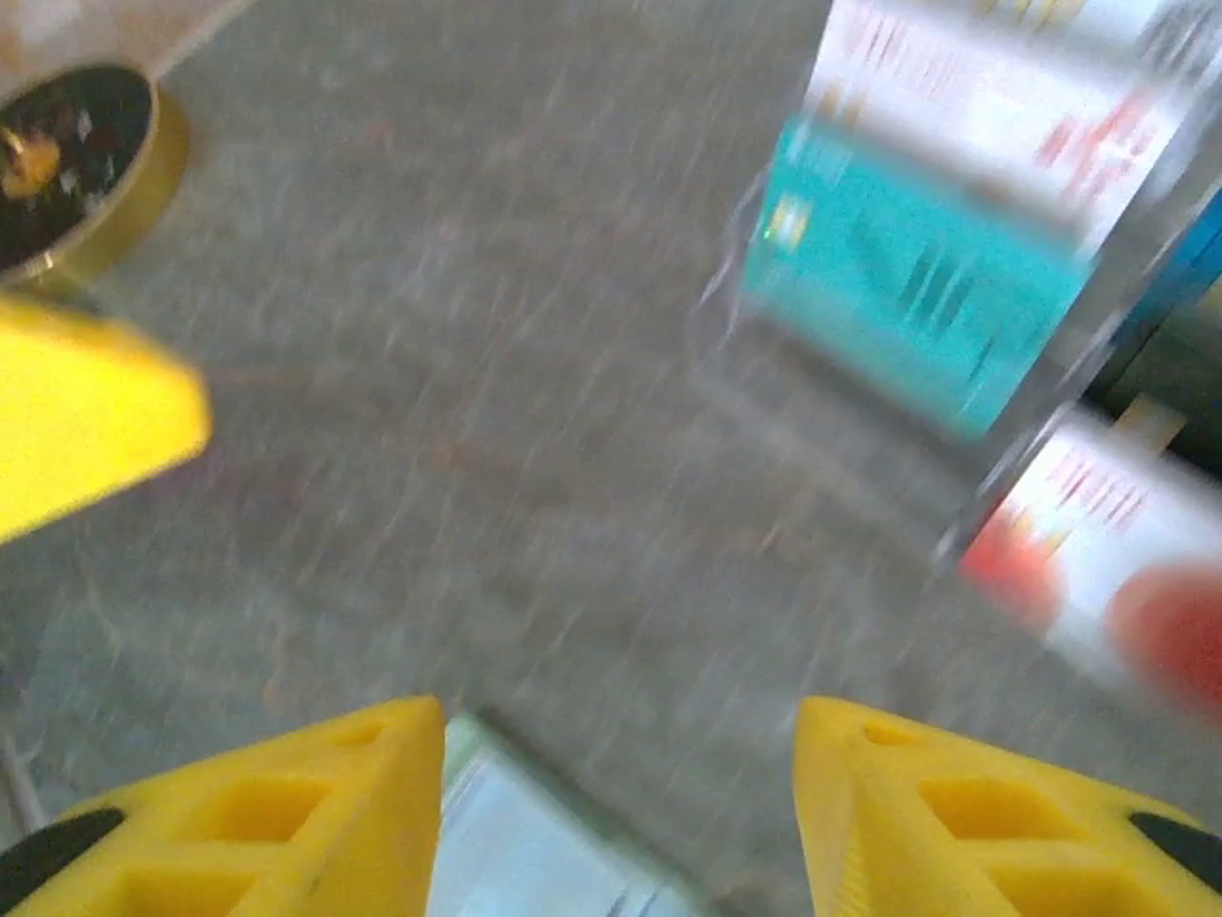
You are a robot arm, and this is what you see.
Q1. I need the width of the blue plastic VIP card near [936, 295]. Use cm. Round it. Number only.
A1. 6

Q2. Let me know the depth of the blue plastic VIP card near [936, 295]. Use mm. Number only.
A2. 190

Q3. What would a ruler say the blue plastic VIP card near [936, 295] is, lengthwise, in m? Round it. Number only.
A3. 0.08

